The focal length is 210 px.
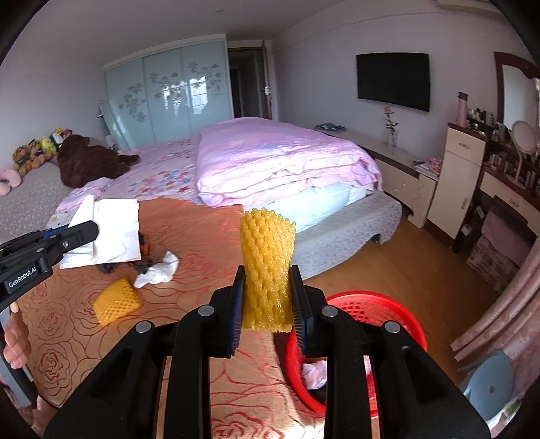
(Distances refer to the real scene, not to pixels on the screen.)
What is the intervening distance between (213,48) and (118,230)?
12.821 ft

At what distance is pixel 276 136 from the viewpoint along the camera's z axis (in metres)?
1.105

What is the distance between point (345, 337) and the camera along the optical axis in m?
0.060

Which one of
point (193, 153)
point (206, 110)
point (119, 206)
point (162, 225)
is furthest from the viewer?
point (206, 110)

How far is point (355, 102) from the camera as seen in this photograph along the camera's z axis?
76.04 inches

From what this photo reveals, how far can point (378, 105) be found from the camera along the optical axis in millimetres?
1640

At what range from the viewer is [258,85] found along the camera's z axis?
3395 millimetres

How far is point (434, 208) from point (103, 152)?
254.6 cm

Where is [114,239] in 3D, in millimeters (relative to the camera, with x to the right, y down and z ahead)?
(-141, 16, 152)

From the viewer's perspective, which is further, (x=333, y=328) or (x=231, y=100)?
(x=231, y=100)

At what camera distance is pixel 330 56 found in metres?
1.929

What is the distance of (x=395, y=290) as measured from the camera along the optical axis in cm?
86.1

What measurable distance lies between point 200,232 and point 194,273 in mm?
104

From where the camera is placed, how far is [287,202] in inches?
33.15

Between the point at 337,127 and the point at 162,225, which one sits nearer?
the point at 162,225

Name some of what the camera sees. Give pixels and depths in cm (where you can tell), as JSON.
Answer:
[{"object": "crumpled white tissue", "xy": [157, 270], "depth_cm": 27.0}, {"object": "red mesh basket", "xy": [381, 311]}, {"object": "yellow foam fruit net", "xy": [267, 267]}, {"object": "pale blue stool", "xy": [489, 385]}]

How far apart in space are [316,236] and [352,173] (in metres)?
0.362

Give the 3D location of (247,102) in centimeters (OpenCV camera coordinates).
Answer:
(-41.3, -244.3, 373.6)
